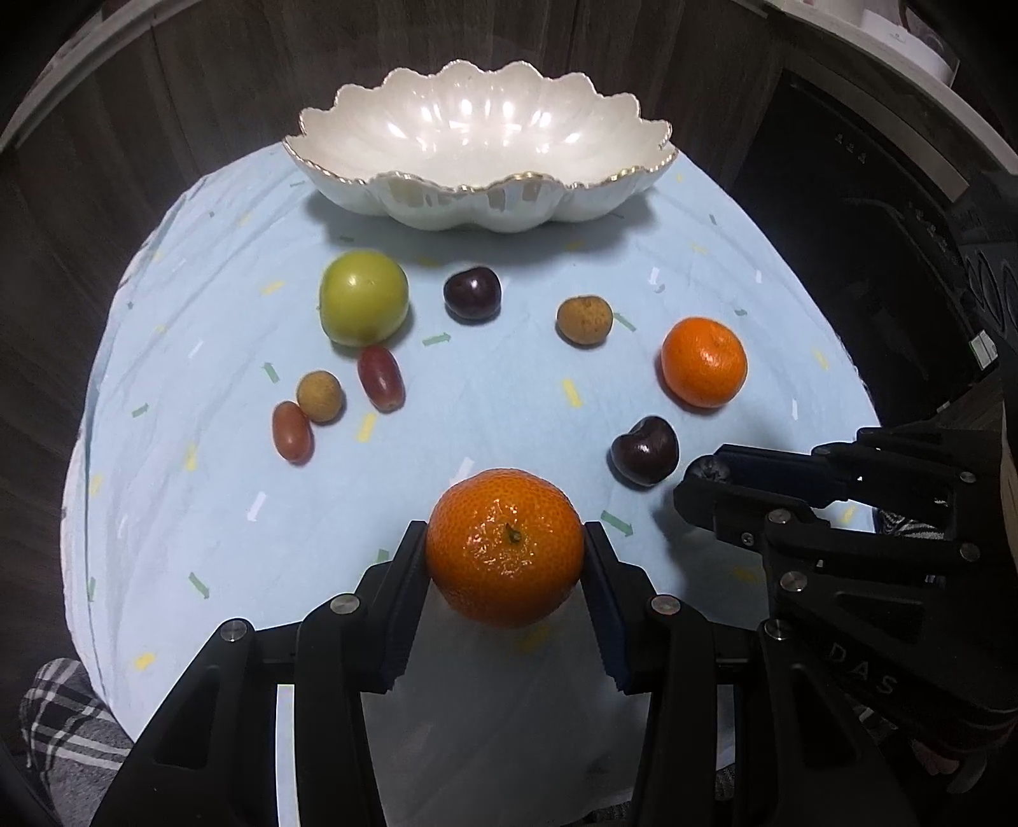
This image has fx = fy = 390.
Looking at the picture, what's the actual width of the tangerine in cm?
4.3

